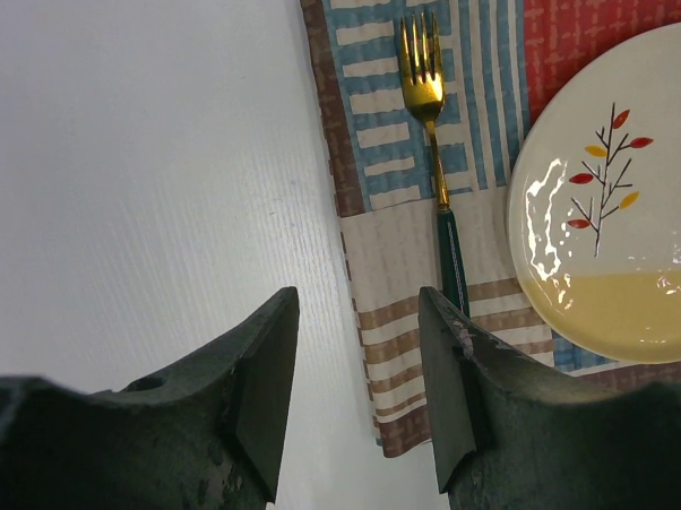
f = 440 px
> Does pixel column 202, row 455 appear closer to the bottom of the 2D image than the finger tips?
Yes
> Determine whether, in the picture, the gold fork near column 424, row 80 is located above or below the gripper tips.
Above
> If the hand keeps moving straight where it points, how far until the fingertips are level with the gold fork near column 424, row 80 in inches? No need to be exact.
Approx. 6 in
